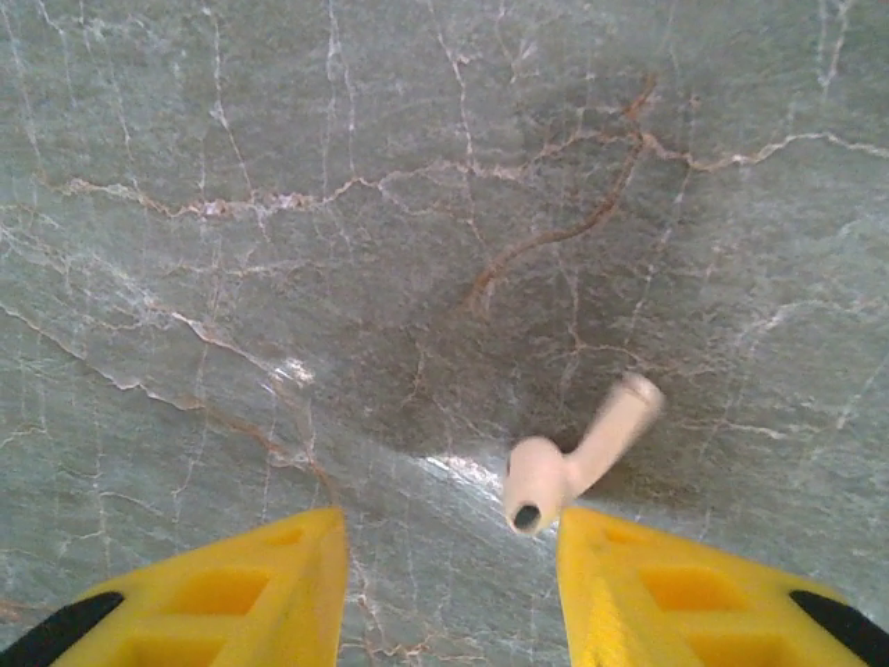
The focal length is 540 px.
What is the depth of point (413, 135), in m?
0.089
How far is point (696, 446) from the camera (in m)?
0.093
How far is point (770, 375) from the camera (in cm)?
8.6
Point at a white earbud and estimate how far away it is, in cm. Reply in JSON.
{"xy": [545, 478], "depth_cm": 9.5}
